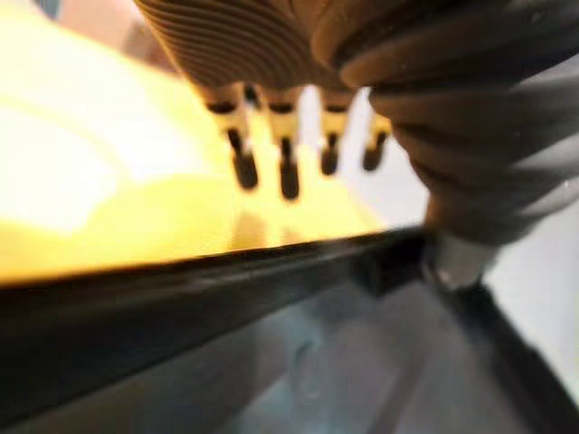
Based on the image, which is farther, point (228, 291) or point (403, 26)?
point (228, 291)

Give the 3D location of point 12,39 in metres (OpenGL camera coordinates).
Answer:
(-0.142, 0.093, -0.132)

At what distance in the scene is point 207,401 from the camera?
0.079 meters

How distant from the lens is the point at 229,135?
128 millimetres

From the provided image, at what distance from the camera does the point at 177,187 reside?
13.7 centimetres

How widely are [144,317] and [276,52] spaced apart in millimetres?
84

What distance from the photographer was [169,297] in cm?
7.2

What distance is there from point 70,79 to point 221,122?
90mm

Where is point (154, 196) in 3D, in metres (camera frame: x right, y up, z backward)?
(-0.065, 0.014, -0.125)

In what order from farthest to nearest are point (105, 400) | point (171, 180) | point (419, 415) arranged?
point (171, 180) → point (419, 415) → point (105, 400)

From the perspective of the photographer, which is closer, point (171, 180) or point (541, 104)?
point (541, 104)

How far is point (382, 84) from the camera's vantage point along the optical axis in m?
0.066

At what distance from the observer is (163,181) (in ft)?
0.442

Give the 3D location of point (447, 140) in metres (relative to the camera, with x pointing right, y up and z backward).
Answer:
(0.033, 0.019, -0.062)

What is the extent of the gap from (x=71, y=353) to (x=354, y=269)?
8.8 cm

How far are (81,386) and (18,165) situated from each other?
8.7 cm

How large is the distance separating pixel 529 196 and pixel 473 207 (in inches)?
0.45

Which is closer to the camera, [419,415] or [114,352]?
[114,352]

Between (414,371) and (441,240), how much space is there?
0.078 metres

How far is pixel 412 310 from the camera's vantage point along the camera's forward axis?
0.521ft

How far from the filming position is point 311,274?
0.290 feet

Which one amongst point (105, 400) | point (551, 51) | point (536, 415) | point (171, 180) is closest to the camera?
point (551, 51)

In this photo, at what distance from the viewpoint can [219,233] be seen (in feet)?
0.433
